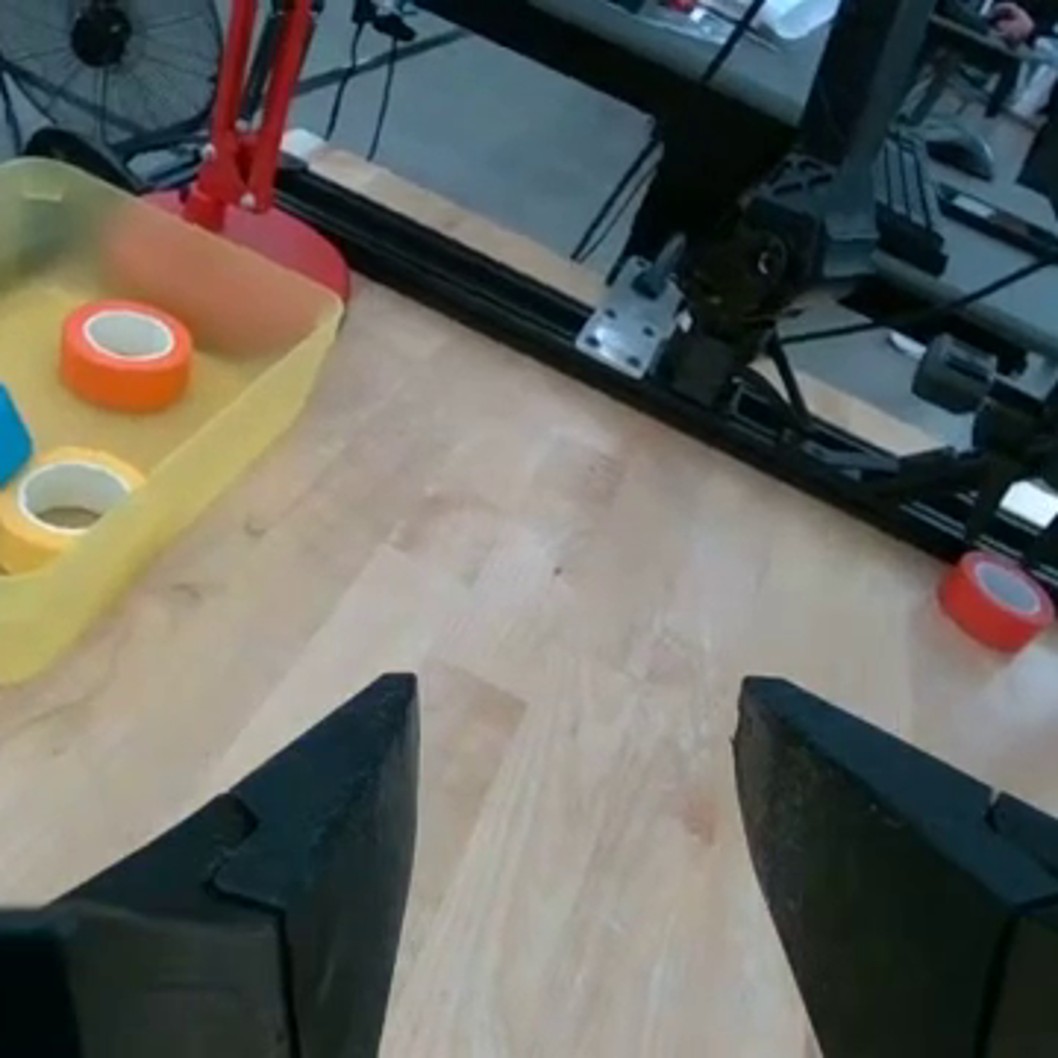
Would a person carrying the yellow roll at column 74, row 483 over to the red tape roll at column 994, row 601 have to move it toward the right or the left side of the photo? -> right
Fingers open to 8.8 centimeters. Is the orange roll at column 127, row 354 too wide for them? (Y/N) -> N
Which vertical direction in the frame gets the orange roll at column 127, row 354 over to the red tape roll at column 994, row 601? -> down
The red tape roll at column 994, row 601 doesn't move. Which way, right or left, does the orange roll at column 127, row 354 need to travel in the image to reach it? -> right
